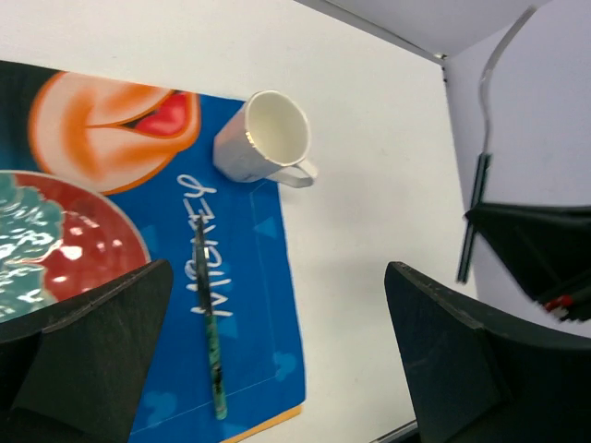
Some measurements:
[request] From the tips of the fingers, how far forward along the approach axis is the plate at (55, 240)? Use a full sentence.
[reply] The approach-axis offset between the TCP and the plate at (55, 240) is 11.9 cm.
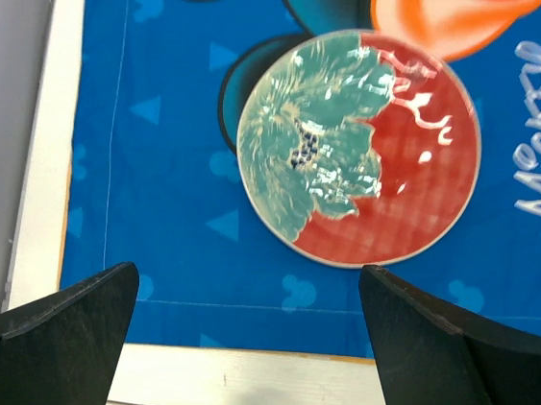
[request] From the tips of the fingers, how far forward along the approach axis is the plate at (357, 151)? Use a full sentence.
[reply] The approach-axis offset between the TCP and the plate at (357, 151) is 19.9 cm.
